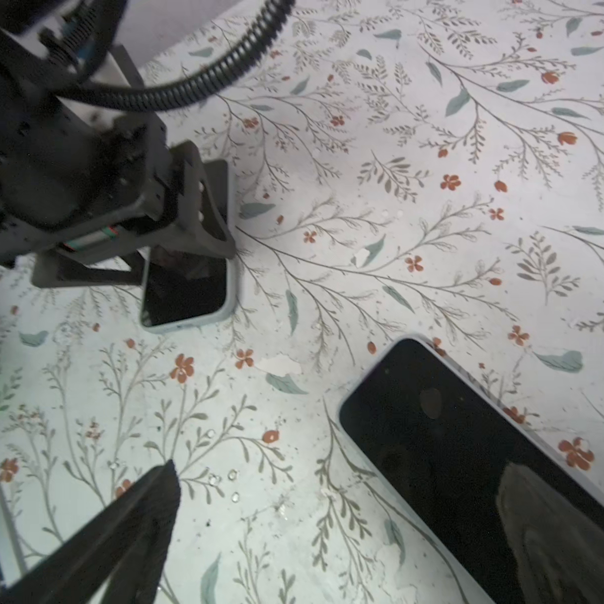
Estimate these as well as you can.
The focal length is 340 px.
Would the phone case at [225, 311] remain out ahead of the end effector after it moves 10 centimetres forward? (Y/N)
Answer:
Y
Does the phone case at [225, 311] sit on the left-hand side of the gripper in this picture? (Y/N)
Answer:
Y
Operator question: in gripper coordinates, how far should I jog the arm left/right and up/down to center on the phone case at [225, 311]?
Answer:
left: 8.8 centimetres / down: 3.4 centimetres
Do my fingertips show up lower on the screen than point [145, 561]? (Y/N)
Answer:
N
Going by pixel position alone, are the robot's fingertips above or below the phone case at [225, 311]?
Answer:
below
